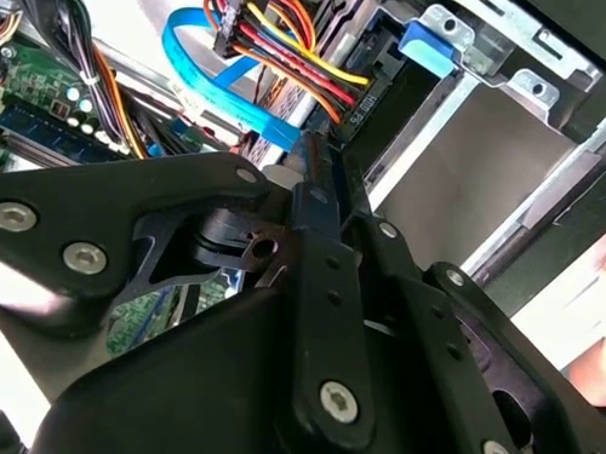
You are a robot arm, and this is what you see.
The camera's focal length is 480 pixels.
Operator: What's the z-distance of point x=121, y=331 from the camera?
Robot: I'd estimate 39.5 cm.
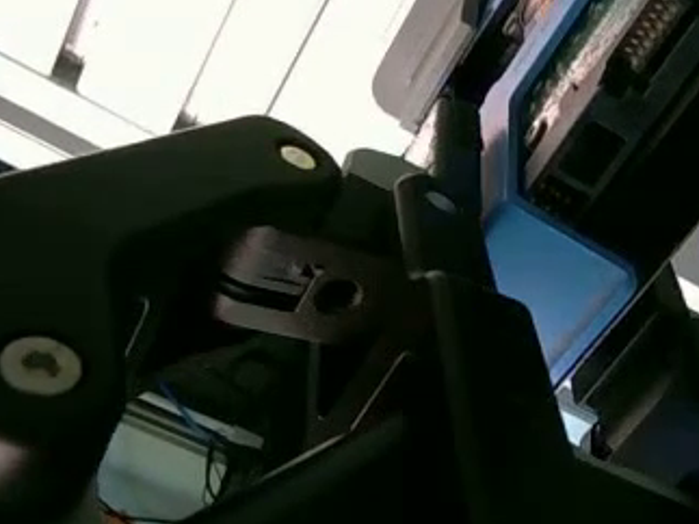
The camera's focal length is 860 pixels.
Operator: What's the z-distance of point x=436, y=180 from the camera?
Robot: I'd estimate 12.1 cm.
